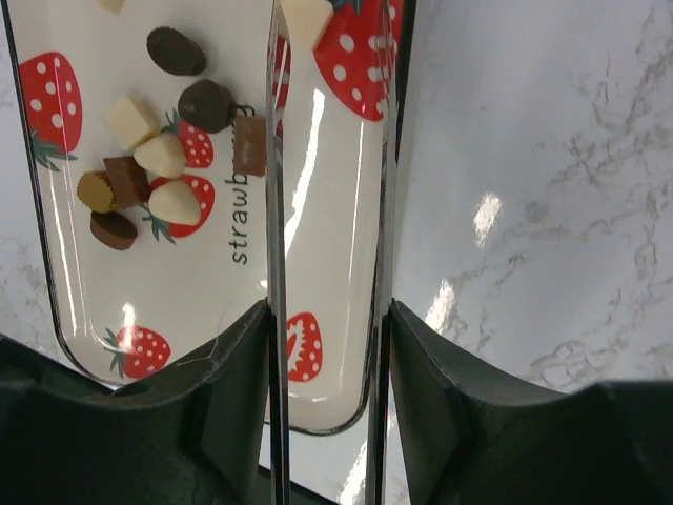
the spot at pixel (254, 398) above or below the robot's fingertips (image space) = below
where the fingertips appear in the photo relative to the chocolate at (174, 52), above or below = below
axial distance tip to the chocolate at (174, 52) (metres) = 0.163
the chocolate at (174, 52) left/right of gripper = left
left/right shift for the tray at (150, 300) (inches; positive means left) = +5.6
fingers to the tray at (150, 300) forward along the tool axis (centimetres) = 10.2
